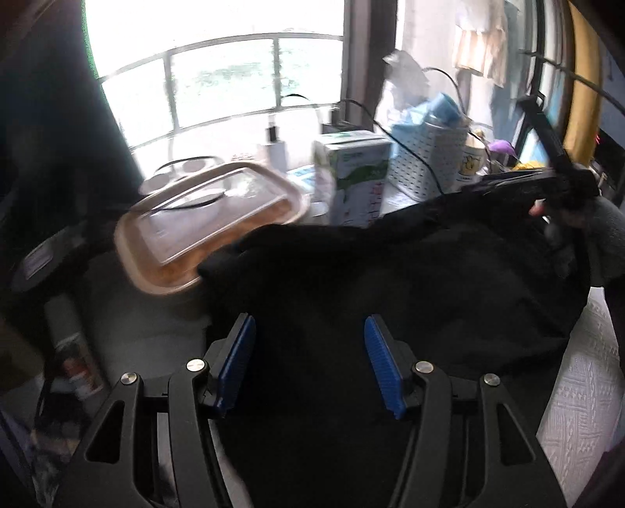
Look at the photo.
Measured in 3D, the distance from point (352, 94) to point (406, 90) is 9 cm.
Between point (406, 90) and point (270, 446), the nearer to the camera turns out to be point (270, 446).
As for point (216, 367) and point (277, 215), the farther away is point (277, 215).
The distance between the lens and point (129, 326) is 17 cm.
From where the picture was taken, point (352, 94) is about 32 cm away.
Going straight from point (129, 326) to point (270, 446) covers 16 cm.
Along the camera's viewing axis, point (116, 307) is 18 cm out.
